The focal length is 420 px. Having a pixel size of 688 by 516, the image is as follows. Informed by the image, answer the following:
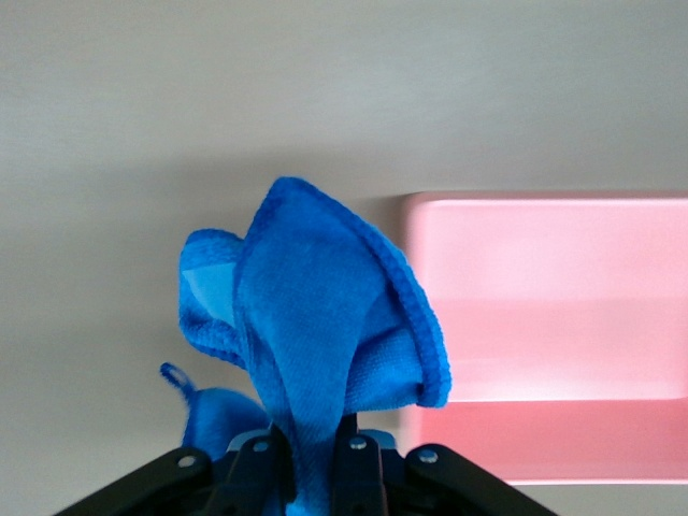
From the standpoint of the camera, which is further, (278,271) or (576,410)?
(576,410)

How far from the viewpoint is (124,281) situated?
0.387m

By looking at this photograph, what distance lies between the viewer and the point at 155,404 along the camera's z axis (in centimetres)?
43.0

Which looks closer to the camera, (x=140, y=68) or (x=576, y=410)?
(x=140, y=68)

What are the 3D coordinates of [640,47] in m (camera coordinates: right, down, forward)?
(0.233, -0.168, 0.327)

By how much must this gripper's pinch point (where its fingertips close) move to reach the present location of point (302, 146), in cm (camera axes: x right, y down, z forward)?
(-2.6, -15.5, 18.7)

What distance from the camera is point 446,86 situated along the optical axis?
0.336m

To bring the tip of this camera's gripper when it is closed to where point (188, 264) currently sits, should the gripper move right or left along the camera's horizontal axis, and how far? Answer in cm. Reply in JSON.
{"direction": "left", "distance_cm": 5.6}

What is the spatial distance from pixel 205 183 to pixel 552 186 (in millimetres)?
301

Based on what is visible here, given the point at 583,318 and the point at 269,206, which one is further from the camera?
the point at 583,318

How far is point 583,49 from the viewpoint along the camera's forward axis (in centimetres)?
32.8

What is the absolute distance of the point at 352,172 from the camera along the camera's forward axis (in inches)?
14.06

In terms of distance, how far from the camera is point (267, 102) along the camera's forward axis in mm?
340

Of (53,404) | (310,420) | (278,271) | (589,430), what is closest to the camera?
(310,420)

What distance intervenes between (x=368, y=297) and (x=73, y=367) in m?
0.401

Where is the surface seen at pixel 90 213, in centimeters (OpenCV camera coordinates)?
(-22.8, -4.1, 36.8)

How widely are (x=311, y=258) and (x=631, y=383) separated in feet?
1.391

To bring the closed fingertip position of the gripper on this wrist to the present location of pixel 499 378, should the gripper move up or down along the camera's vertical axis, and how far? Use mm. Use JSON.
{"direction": "down", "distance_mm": 60}

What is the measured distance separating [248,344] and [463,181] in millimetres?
272

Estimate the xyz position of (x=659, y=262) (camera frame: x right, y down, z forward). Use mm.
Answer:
(287, 3, 378)

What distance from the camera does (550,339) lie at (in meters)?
0.401

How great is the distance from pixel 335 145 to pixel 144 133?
0.161 meters

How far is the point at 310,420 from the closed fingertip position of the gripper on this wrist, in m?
0.044

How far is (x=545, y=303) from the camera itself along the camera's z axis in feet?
1.279

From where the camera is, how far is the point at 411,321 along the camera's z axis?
0.493ft

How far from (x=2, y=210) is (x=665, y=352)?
0.637 m

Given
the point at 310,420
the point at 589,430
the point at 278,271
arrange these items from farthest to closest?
the point at 589,430 > the point at 278,271 > the point at 310,420
